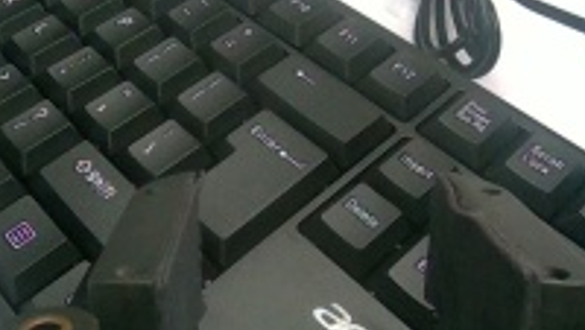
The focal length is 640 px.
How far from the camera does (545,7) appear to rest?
16.5cm

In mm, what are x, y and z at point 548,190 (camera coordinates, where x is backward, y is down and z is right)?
(-143, 6, 56)

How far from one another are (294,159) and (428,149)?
3.1 cm

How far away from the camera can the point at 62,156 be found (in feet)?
0.489

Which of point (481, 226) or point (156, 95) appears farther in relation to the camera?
point (156, 95)

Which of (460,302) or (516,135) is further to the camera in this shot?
(516,135)

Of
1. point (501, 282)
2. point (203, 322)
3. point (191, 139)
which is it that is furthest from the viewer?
point (191, 139)

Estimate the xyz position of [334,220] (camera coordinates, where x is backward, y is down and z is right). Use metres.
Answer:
(-0.138, 0.012, 0.009)

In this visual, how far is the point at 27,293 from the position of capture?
0.130 meters

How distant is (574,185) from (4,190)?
0.428 feet

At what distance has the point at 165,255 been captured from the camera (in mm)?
76

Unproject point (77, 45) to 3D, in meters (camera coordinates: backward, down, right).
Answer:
(-0.175, -0.033, -0.060)

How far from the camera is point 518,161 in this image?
0.148m

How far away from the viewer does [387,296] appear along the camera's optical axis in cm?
13.1

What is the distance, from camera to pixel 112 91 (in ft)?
0.530

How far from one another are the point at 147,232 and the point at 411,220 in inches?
2.91

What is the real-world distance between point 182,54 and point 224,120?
2.6cm

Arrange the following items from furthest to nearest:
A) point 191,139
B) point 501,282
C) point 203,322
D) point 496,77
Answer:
point 496,77
point 191,139
point 203,322
point 501,282

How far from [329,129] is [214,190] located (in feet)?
0.104

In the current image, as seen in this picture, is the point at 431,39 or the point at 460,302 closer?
the point at 460,302

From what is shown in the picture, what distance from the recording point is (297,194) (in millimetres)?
144

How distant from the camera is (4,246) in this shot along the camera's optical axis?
0.134 meters

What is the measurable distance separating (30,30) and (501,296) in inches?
5.91
